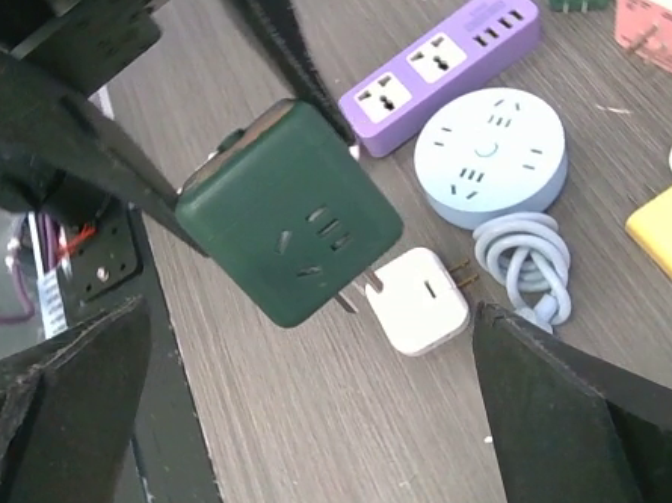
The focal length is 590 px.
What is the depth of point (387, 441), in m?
0.391
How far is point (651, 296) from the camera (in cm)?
35.8
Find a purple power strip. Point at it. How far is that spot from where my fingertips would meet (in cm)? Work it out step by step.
Where the fingertips would meet: pixel (308, 312), depth ≈ 14.9 cm
Purple power strip: pixel (493, 30), depth ≈ 43.2 cm
Ahead = object depth − fingertip depth = 43.2 − 14.9 = 28.3 cm
Right of the fingertips ≈ 13.0 cm
Down from the fingertips ≈ -17.2 cm
Straight-line distance = √(ahead² + right² + down²) = √(28.3² + 13.0² + (-17.2)²) = 35.6 cm
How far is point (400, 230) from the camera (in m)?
0.198
